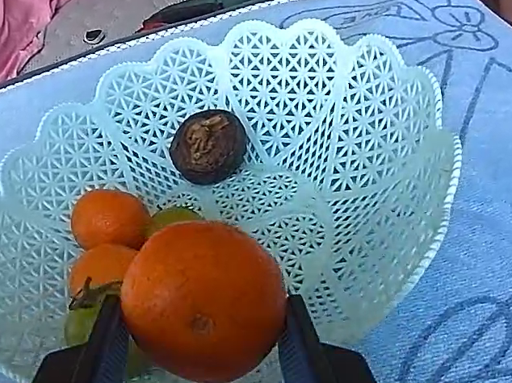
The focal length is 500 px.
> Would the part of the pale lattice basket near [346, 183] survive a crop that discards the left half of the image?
Yes
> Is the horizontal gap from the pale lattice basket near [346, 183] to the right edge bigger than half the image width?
No
